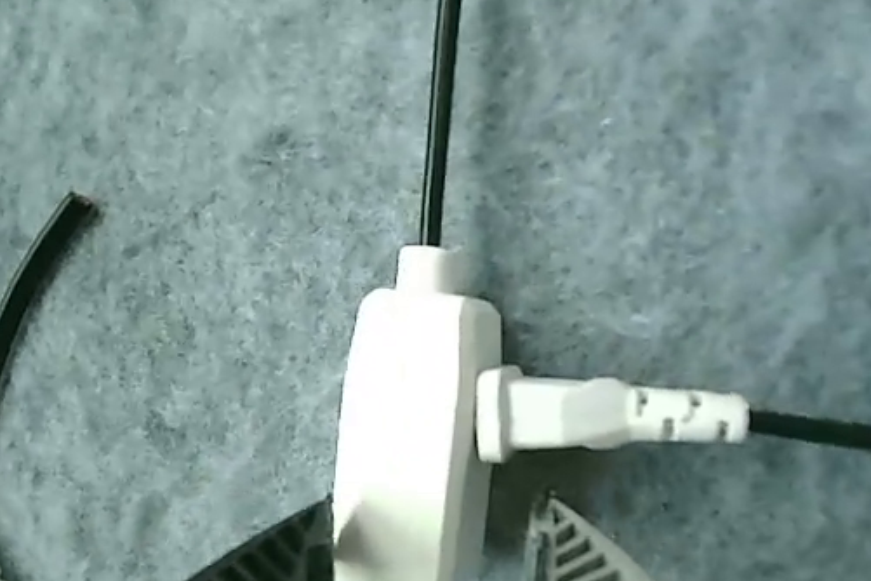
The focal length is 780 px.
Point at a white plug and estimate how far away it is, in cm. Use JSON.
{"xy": [409, 472], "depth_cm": 12.0}
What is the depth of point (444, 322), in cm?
11.6
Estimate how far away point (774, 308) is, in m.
0.122
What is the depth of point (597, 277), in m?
0.130
